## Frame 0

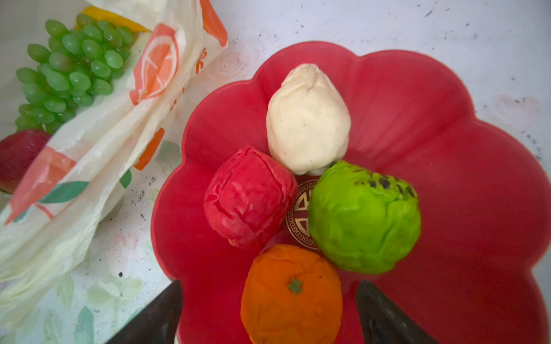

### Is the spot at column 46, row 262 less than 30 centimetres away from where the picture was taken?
yes

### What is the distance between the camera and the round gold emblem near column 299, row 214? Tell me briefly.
Around 17.9 centimetres.

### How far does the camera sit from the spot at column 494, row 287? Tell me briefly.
It's roughly 11.6 centimetres from the lens.

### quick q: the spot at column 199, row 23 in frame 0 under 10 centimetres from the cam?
no

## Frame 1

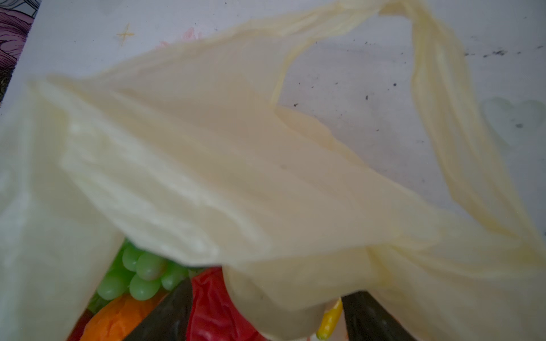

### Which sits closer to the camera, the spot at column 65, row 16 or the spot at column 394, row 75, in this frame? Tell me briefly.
It's the spot at column 394, row 75.

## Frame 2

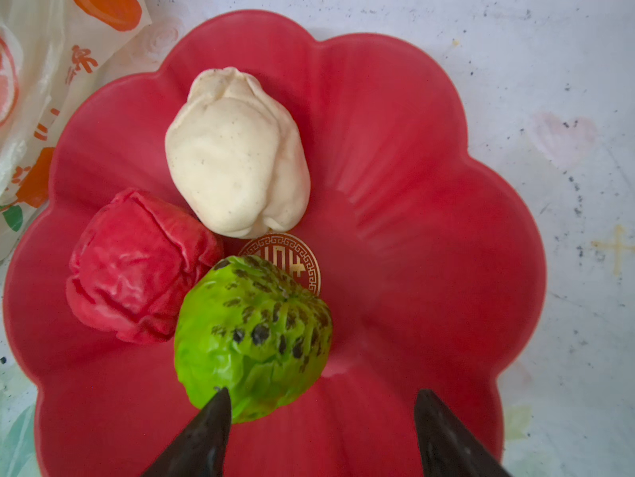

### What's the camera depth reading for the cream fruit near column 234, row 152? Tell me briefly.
Approximately 11.7 centimetres.

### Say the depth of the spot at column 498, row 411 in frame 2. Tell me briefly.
Roughly 10.2 centimetres.

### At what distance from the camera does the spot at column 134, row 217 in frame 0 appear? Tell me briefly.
21.2 centimetres, roughly.

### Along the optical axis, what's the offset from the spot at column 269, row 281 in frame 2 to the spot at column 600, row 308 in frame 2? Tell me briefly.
Roughly 2.3 centimetres farther from the camera.

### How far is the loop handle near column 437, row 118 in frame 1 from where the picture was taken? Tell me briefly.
14.3 centimetres or so.

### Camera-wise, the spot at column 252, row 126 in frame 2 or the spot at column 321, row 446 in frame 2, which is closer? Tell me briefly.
The spot at column 252, row 126 in frame 2 is nearer.

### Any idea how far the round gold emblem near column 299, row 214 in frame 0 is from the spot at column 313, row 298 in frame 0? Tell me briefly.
It comes to 7.6 centimetres.

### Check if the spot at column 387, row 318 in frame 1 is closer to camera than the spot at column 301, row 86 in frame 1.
yes

